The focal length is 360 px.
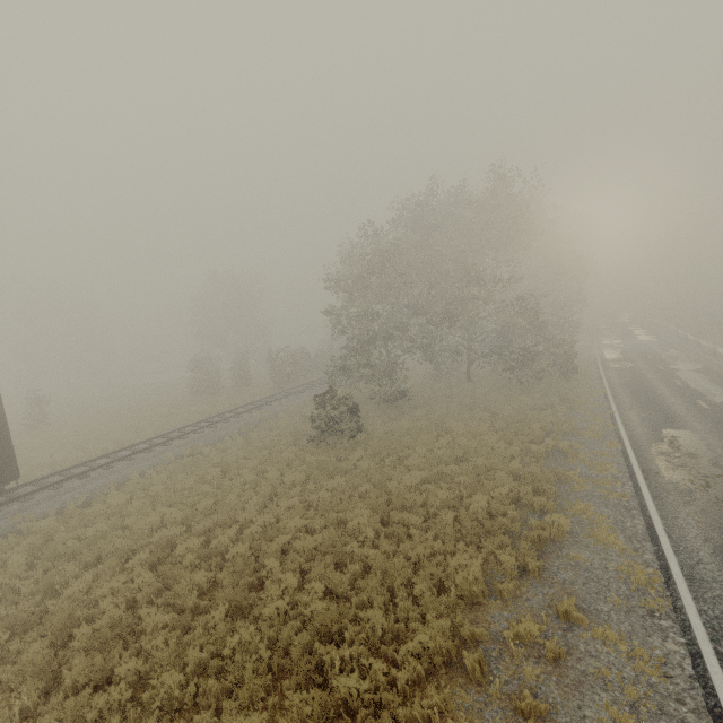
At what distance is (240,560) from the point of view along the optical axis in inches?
369

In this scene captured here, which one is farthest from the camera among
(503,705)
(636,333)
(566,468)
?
(636,333)

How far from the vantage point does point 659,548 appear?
342 inches

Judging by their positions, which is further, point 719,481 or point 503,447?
point 503,447

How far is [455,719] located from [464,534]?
4741 millimetres

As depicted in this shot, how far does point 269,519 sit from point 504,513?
24.3 ft

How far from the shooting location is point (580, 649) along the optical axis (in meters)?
6.59

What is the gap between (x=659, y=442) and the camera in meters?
14.2

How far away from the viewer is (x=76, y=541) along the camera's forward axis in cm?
1210

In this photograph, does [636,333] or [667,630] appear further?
[636,333]

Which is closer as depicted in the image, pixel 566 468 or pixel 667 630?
pixel 667 630

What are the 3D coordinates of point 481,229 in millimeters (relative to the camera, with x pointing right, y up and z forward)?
(7837, 8573, 23547)

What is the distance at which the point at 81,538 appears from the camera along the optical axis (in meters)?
12.4

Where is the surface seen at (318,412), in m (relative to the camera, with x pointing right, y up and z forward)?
(-2.20, -2.60, 18.28)

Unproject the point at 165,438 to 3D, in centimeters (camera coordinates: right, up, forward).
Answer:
(-1167, -461, 2153)

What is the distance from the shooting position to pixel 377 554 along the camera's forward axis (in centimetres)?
928

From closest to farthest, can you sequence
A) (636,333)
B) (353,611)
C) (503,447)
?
(353,611) → (503,447) → (636,333)

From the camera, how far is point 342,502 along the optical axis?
40.9 feet

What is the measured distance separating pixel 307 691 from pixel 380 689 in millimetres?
1213

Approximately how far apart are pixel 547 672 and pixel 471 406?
16.2 meters
